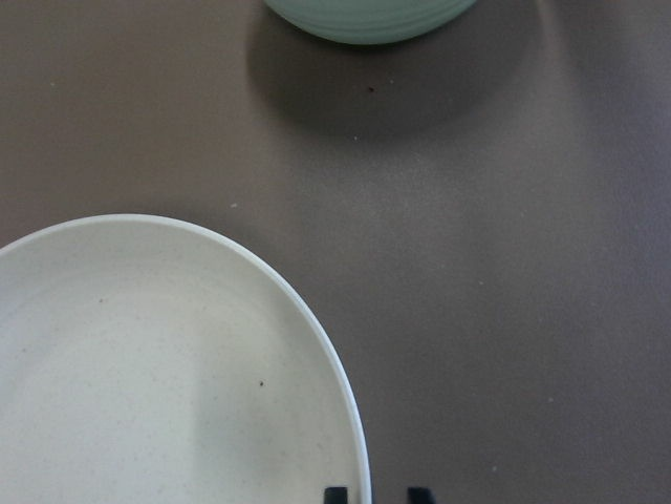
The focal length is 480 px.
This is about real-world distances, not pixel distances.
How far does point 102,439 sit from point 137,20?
209 mm

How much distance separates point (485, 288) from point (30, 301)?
0.609 feet

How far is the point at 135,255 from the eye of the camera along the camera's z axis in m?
0.199

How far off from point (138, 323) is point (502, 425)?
0.483 ft

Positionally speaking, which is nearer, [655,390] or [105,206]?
[655,390]

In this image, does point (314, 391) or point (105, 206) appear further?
point (105, 206)

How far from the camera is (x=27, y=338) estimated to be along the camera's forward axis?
20.3 centimetres

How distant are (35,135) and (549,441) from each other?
27.0cm

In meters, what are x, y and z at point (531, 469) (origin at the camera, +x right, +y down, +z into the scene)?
(0.066, 0.075, 0.165)

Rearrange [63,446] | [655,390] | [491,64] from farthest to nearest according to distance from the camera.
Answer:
[491,64] > [63,446] > [655,390]

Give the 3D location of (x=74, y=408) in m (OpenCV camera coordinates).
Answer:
(-0.105, 0.064, 0.195)

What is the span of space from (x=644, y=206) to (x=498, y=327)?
0.073m

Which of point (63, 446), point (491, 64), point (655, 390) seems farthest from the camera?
point (491, 64)

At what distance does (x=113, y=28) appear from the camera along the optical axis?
0.260m

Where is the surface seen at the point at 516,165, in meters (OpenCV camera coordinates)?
(0.074, -0.035, 0.199)

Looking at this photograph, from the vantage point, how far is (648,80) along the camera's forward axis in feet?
0.657

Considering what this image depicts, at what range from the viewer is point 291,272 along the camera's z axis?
0.201 m

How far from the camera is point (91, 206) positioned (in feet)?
0.746

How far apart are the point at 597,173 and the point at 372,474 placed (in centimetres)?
14.4

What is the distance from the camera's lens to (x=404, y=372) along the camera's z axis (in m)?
0.181

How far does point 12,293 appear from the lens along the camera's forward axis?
7.81 inches

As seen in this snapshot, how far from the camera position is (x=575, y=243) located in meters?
0.185

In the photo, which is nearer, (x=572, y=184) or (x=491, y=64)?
(x=572, y=184)
